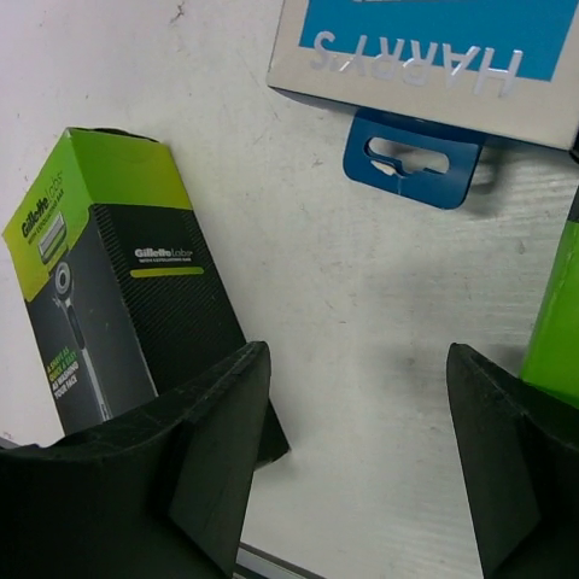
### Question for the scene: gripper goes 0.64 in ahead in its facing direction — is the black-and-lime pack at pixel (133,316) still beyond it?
Yes

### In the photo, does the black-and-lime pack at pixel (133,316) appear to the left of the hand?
Yes

